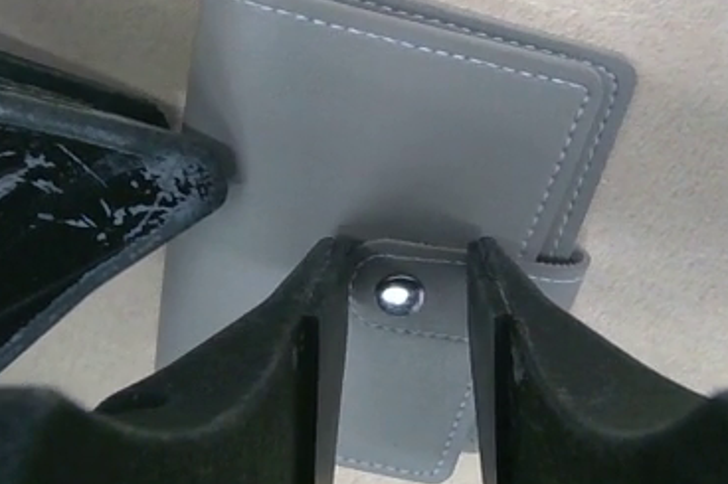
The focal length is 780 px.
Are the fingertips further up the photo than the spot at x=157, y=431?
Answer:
yes
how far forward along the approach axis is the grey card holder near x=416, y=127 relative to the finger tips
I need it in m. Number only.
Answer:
0.018
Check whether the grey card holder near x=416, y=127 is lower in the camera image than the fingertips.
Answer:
no
